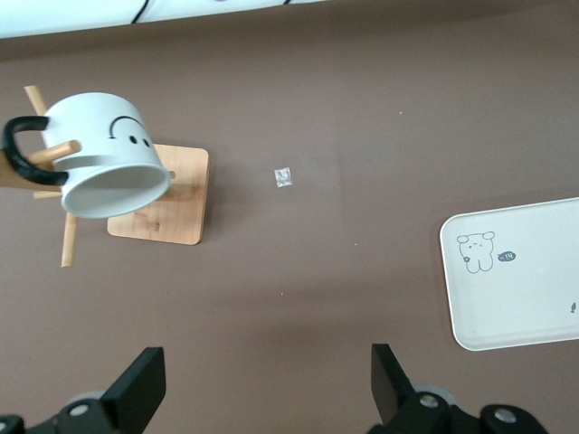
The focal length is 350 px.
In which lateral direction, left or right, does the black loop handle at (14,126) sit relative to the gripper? left
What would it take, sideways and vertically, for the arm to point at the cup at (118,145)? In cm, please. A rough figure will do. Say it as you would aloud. fifteen centimetres to the left; twelve centimetres up
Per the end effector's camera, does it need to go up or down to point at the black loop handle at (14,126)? up
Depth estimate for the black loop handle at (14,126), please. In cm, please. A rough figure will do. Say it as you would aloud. twenty-eight centimetres
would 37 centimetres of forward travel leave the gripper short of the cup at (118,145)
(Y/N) N
